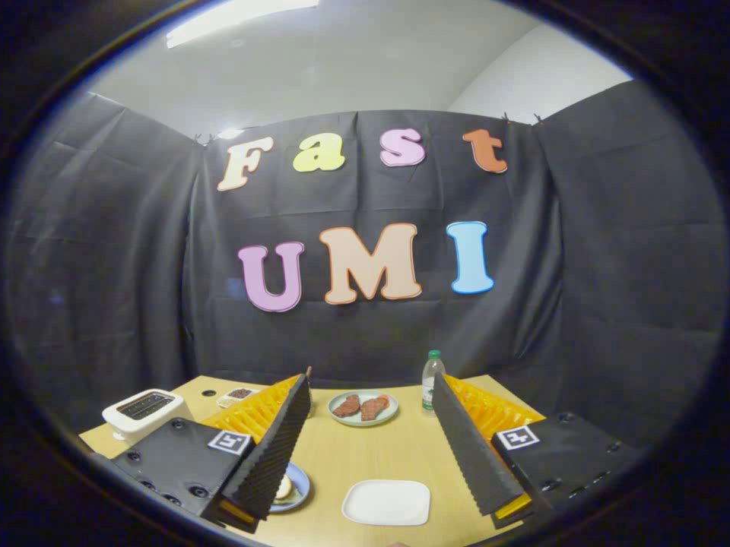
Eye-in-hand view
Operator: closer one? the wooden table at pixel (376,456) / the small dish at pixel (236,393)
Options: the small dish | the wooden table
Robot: the wooden table
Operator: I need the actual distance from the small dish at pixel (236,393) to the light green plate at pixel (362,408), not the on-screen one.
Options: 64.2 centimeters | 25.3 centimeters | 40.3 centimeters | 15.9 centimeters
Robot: 40.3 centimeters
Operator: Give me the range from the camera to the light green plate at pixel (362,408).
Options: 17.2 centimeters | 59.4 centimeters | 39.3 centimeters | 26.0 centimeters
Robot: 59.4 centimeters
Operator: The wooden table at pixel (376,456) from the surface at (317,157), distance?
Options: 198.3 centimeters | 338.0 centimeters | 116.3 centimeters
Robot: 116.3 centimeters
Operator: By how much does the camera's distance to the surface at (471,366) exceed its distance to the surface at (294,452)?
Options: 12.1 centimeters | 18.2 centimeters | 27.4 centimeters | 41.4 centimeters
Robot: 41.4 centimeters
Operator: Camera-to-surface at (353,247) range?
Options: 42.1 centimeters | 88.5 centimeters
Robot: 88.5 centimeters
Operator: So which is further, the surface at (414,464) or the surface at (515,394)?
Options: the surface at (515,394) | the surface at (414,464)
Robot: the surface at (515,394)
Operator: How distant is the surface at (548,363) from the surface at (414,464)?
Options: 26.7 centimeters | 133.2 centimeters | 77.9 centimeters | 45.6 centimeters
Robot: 77.9 centimeters
